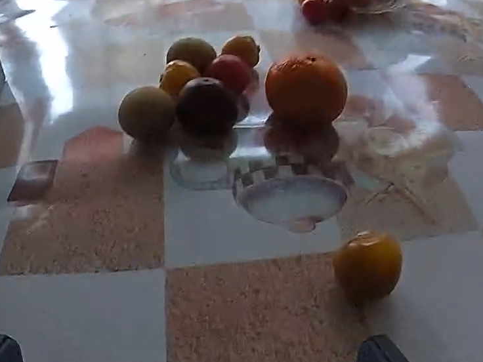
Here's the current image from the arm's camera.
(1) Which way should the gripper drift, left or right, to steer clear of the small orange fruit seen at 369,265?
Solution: Left.
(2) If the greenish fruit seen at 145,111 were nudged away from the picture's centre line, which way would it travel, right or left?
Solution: Left.
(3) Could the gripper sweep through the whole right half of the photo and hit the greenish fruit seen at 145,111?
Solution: No.
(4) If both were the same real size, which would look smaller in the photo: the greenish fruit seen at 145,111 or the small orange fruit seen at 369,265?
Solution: The greenish fruit.
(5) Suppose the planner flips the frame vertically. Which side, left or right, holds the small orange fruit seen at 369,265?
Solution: Right.
